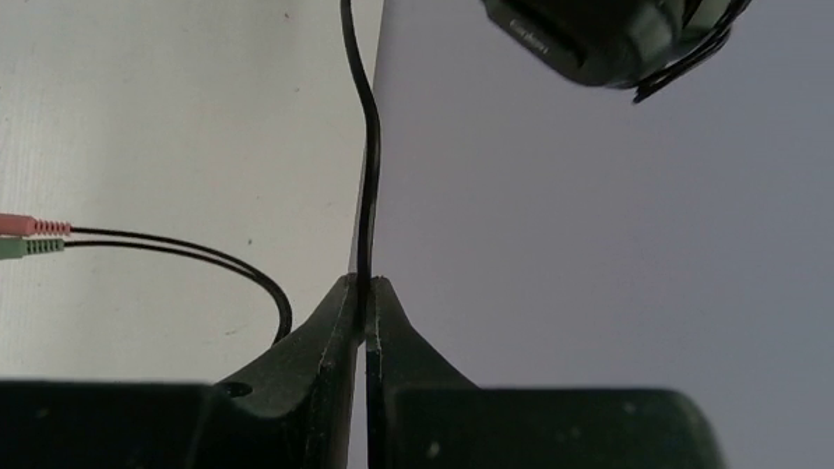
### Estimate how far the headphones located at 620,9 sits to the left or right of the gripper tips. (Unit: inches) Digits only. Count left as positive.
-4.1

### Determine if the end effector, advanced 7 inches along its pointing direction, would still be short of the headphones located at 620,9.
no

